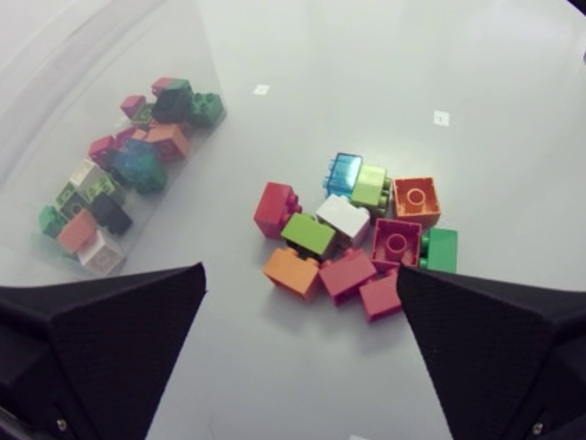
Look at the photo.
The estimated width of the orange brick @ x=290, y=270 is 21 millimetres.
